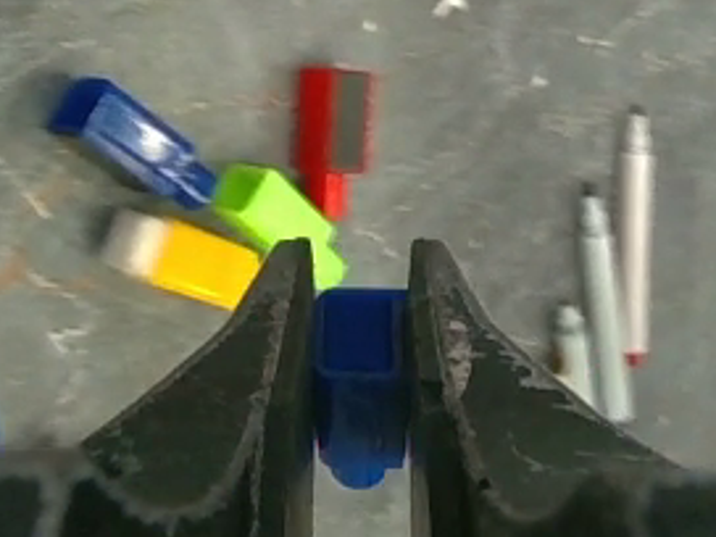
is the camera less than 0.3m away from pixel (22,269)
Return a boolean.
True
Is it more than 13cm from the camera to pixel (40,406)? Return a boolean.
True
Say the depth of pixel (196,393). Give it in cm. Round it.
9cm.
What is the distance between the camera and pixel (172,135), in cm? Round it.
19cm.
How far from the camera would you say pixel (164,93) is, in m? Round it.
0.20m.
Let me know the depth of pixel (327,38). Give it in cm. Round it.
23cm.
